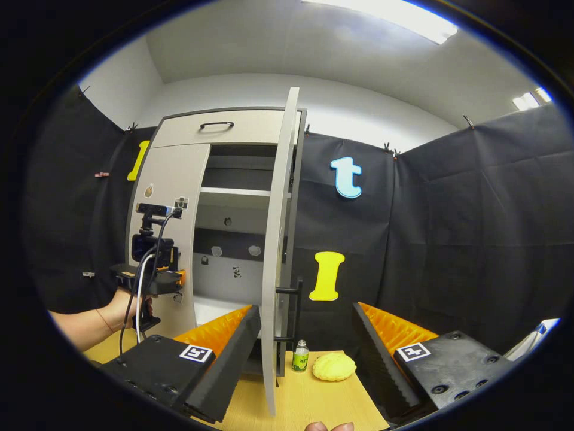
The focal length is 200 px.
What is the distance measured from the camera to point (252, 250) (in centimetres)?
78.8

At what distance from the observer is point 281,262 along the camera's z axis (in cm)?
44.4

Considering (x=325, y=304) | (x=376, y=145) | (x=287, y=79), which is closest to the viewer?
(x=325, y=304)

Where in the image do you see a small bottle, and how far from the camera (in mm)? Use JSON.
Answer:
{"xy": [300, 356], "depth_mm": 519}

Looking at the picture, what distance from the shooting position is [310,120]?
134.7 centimetres

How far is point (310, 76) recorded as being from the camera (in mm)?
1646

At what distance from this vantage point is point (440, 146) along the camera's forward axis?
762 millimetres

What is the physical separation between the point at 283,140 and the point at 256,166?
0.527m

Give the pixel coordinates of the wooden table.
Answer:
(304, 401)

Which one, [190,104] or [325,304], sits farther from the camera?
[190,104]

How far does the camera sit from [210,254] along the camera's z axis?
781 mm

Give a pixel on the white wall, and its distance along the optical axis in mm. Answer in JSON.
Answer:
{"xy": [340, 114], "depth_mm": 1533}

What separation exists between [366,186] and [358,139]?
1.589 feet

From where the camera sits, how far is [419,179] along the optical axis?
0.897m

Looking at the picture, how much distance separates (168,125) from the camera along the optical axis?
0.537 m

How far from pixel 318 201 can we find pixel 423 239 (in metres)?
0.602

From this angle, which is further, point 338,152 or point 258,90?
point 258,90

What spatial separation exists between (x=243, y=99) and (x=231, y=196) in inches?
58.79

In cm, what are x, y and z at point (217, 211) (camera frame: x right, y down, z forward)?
(-30.4, -2.3, 80.5)

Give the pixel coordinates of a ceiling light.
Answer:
(394, 15)

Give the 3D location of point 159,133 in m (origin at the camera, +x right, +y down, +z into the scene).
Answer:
(-0.477, -0.341, 0.529)
